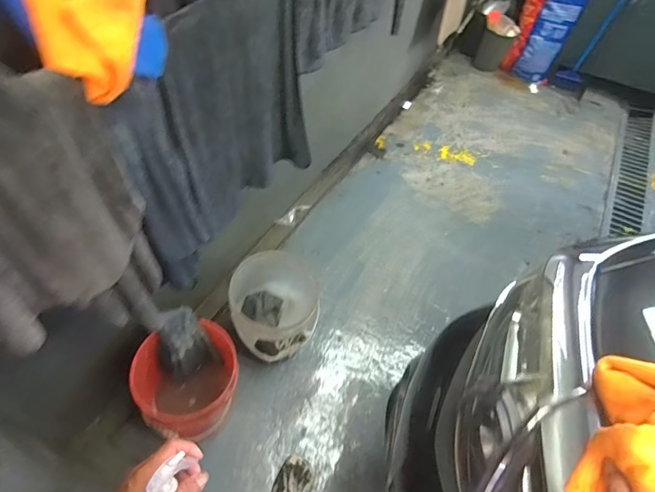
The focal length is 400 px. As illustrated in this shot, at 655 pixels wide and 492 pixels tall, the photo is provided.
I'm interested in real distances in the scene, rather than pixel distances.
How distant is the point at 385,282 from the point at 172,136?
1.477 m

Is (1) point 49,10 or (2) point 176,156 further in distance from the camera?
(2) point 176,156

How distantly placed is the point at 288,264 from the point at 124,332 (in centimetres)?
66.8

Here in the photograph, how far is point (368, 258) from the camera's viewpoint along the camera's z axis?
2103 mm

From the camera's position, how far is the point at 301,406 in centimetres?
160.9

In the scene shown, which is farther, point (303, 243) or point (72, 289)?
point (303, 243)

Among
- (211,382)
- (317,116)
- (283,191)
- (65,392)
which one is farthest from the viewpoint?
(283,191)

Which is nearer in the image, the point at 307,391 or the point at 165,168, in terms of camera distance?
the point at 165,168

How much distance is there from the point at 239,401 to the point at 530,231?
181.7 cm

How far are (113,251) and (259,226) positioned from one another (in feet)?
4.500

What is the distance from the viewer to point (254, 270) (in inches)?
63.77

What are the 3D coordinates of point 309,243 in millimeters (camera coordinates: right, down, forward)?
(-100, -11, 2101)

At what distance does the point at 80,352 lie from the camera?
1.063m

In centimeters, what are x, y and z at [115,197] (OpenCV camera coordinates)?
(-33.8, -7.7, 61.9)

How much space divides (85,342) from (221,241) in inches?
22.40

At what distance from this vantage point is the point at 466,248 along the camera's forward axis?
2.257m

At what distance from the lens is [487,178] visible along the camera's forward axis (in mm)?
2663

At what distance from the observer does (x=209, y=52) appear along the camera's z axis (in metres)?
0.712

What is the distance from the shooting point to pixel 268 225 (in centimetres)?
207.0

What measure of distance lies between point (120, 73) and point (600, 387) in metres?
0.738

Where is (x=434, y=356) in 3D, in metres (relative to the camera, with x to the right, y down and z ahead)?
(0.226, 0.237, 0.873)

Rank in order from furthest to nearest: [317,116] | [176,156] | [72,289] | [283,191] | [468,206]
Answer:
1. [468,206]
2. [283,191]
3. [317,116]
4. [176,156]
5. [72,289]

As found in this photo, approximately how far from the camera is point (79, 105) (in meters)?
0.507
